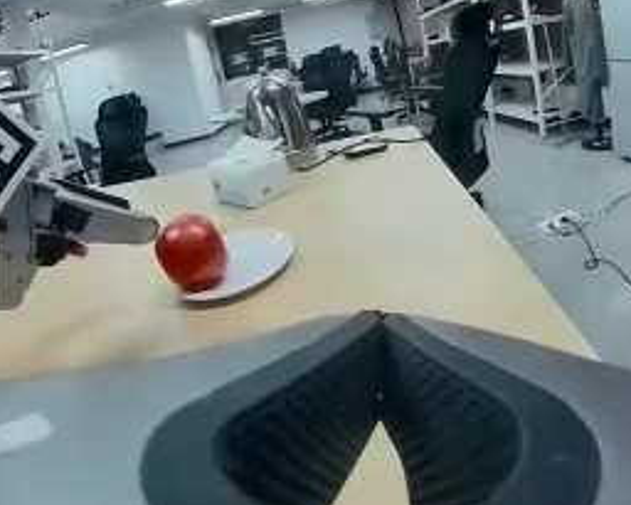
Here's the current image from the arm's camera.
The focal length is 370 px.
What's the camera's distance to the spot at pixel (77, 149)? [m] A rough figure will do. 4.04m.
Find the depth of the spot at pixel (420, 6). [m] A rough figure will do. 3.89m.
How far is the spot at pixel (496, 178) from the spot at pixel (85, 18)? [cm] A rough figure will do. 597cm.
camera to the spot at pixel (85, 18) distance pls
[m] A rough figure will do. 4.53m.
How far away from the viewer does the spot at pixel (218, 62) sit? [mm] 4871mm.
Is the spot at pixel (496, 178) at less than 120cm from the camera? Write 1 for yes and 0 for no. 0
